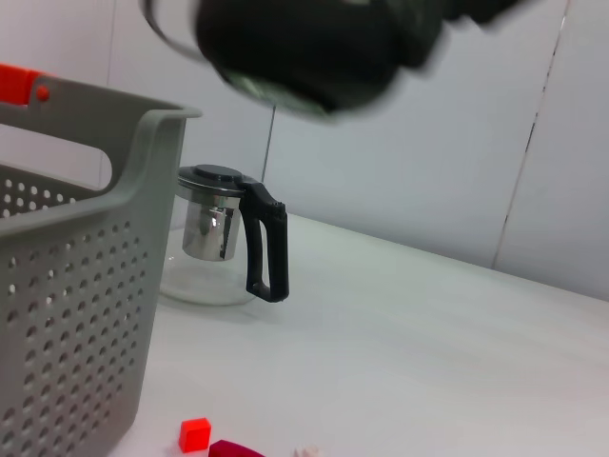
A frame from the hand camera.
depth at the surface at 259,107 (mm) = 942
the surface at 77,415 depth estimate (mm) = 270
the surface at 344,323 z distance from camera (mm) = 575
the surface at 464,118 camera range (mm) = 861
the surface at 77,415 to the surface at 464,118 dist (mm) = 731
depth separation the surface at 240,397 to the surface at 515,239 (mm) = 464
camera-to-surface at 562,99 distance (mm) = 815
